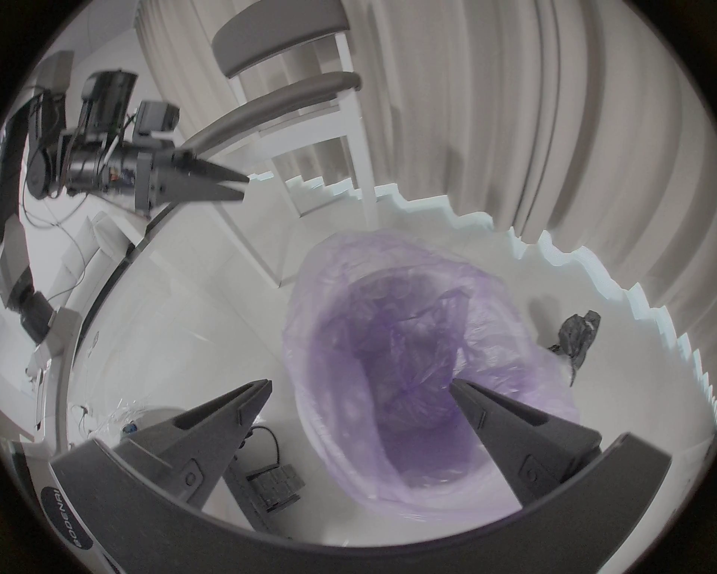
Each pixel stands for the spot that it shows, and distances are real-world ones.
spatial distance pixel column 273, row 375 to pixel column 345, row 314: 13.1 in
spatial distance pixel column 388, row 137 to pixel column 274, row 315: 28.6 in
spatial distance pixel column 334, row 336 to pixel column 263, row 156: 12.4 in
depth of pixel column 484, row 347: 6.5 in
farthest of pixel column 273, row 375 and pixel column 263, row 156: Pixel column 273, row 375
